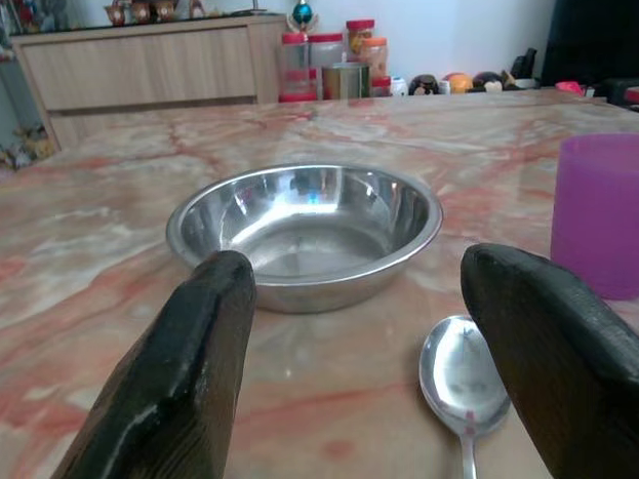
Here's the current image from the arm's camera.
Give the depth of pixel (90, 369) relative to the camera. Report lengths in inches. 8.6 in
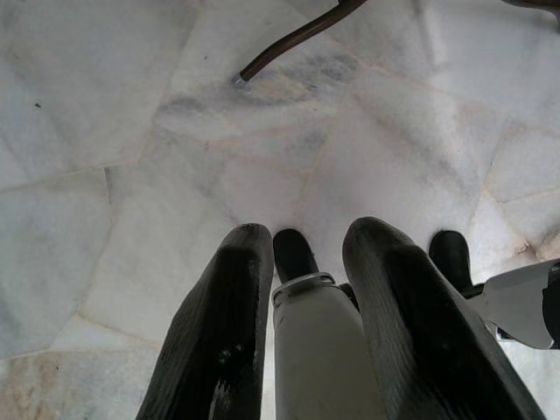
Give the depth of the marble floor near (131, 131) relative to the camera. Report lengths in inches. 27.2 in
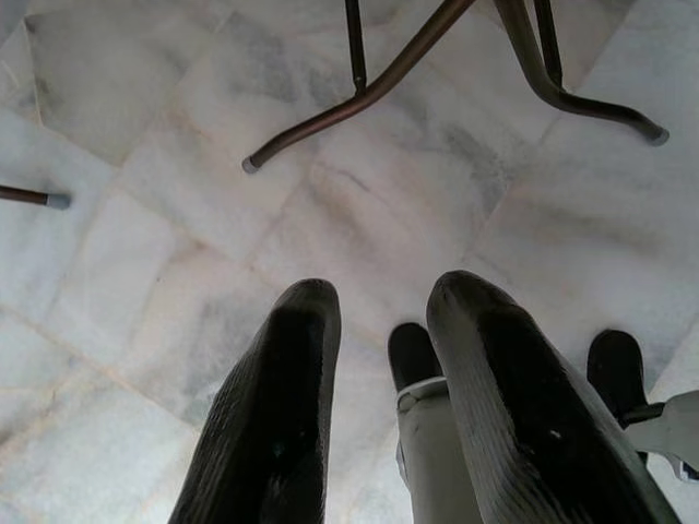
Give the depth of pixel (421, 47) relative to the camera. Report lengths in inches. 17.6 in
